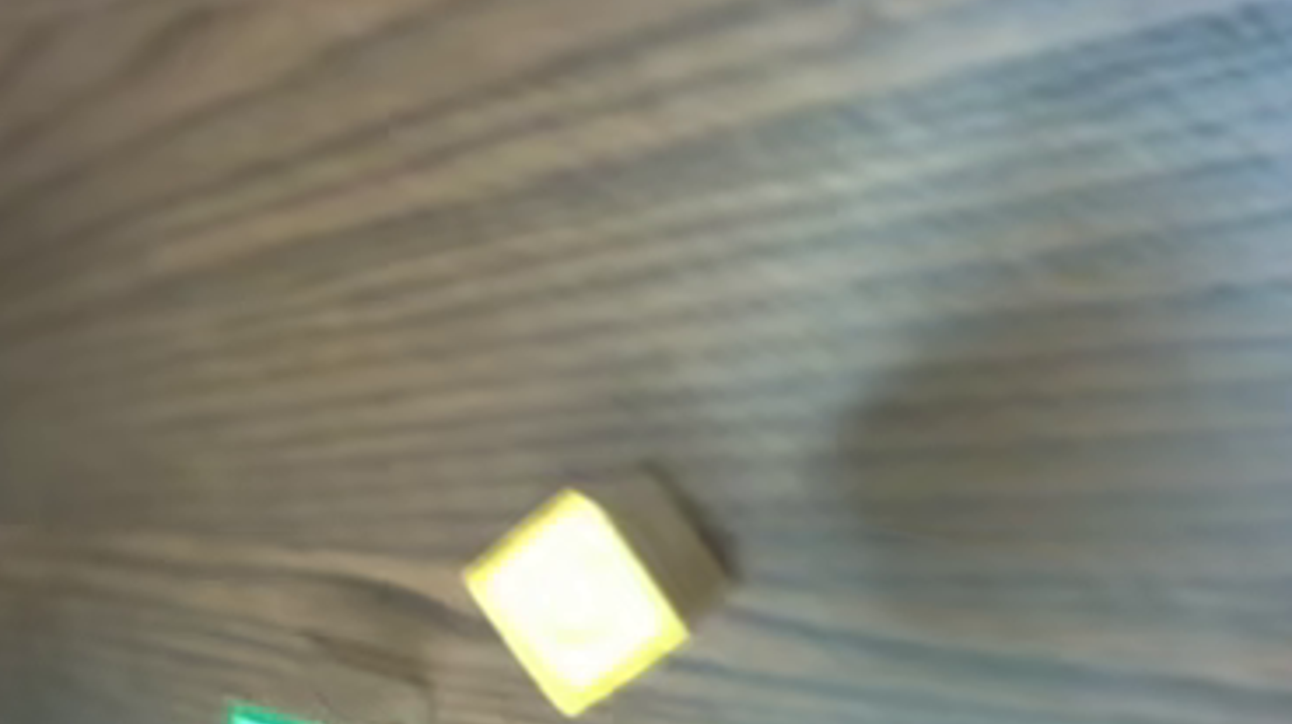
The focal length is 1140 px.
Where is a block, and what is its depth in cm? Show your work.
Position in the image: (600, 582)
Opposite edges: (514, 648), (688, 518)
Size in pixels = sqrt((688 - 514)^2 + (648 - 518)^2) = 217 px
True size: about 4.0 cm
Distance = focal length * true size / size in pixels = 1140 * 4.0 / 217 = 21.0 cm
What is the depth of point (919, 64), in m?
0.187
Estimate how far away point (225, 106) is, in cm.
24.3
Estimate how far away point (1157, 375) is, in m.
0.182
